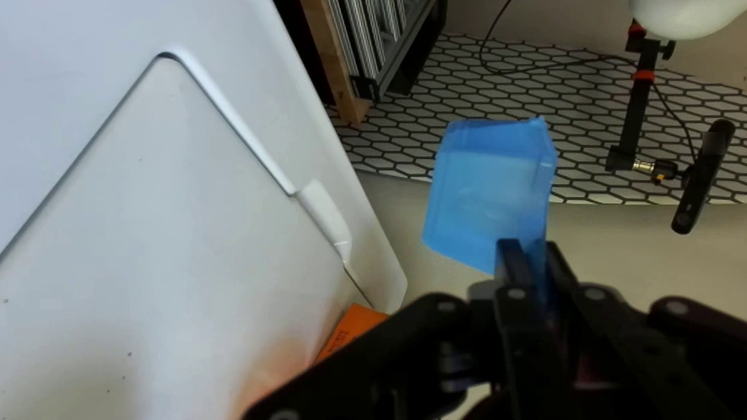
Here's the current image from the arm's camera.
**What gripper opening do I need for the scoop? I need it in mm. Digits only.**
44

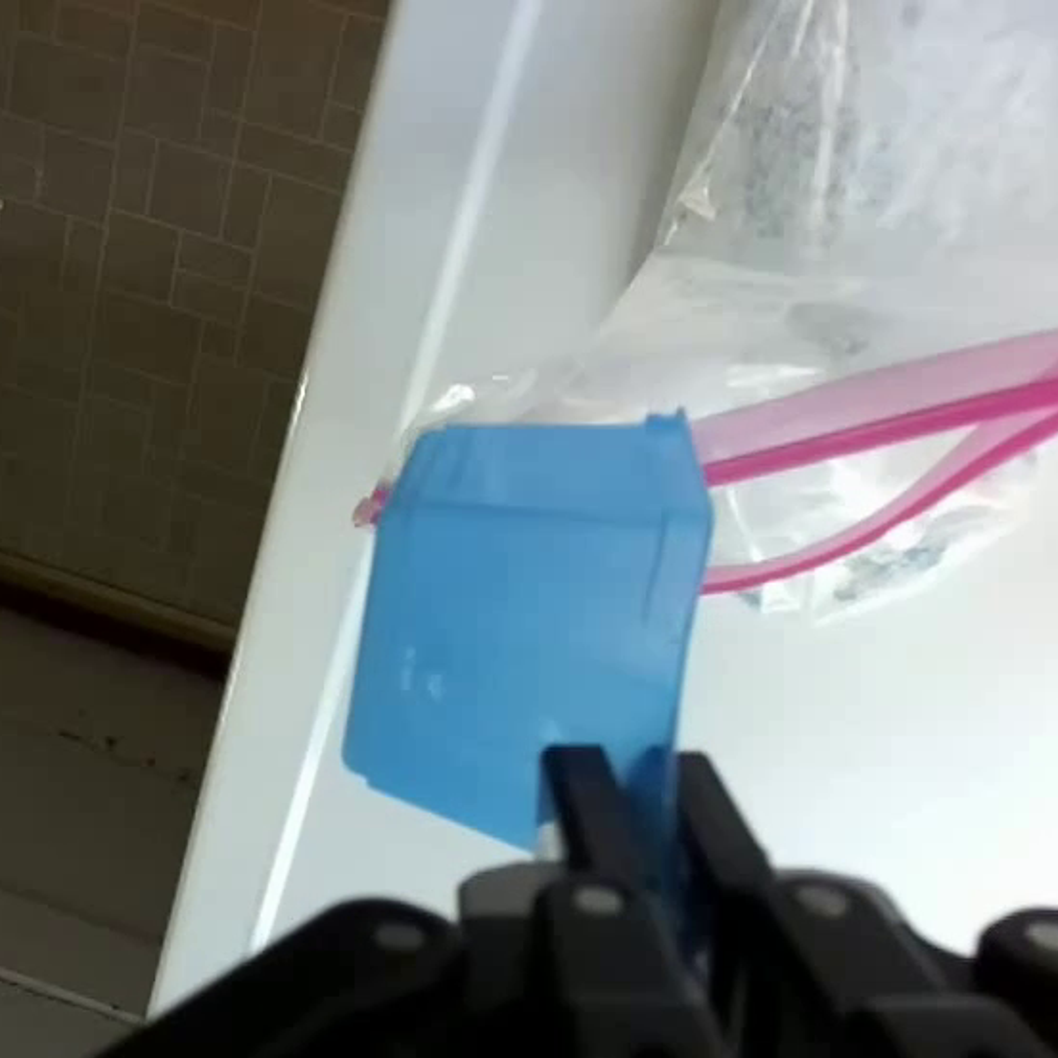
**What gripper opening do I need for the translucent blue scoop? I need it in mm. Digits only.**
40

